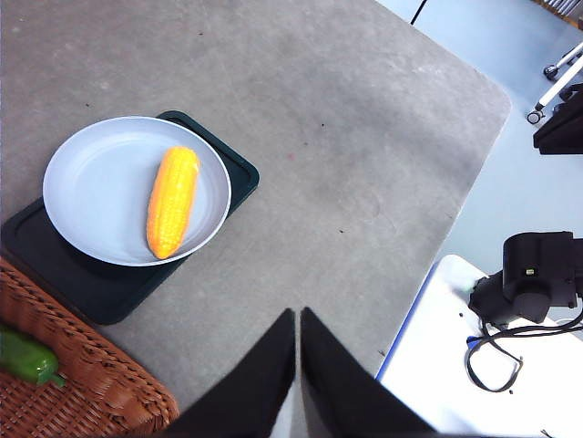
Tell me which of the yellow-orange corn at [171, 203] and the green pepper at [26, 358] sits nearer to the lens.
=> The green pepper
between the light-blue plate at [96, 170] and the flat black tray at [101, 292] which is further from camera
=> The light-blue plate
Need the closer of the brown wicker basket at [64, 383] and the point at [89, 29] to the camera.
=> The brown wicker basket at [64, 383]
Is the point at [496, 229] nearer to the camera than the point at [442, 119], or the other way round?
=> The point at [442, 119]
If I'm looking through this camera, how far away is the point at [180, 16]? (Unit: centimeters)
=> Around 68.9 cm
